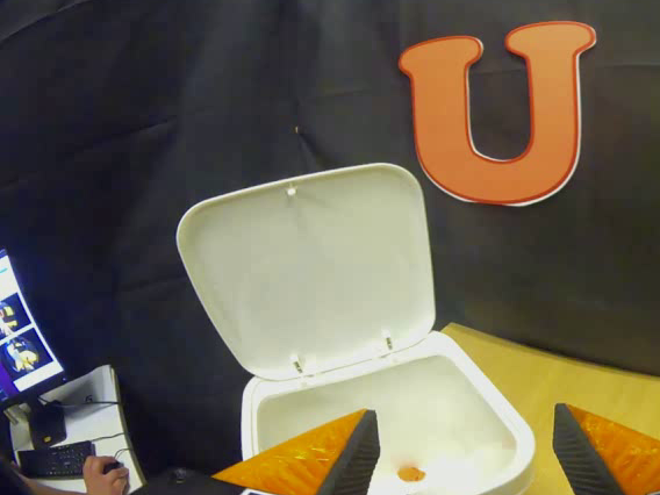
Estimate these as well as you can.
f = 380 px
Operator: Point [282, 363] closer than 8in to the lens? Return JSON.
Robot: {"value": false}
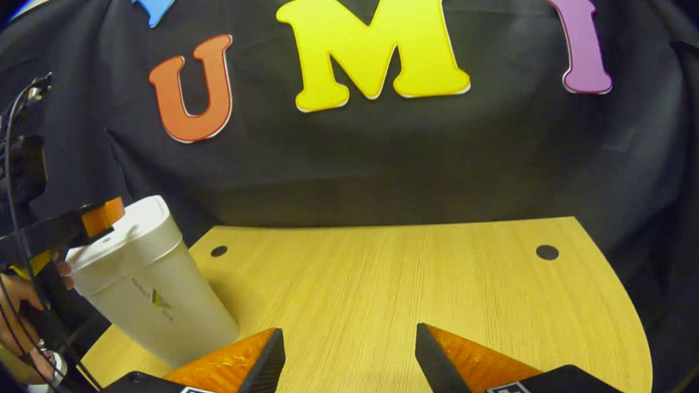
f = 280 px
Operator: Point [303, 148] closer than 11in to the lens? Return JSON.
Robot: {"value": false}
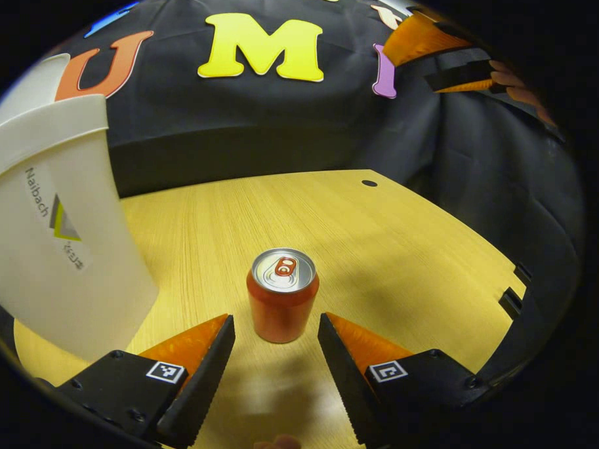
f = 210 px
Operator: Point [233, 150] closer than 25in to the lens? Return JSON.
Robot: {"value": true}
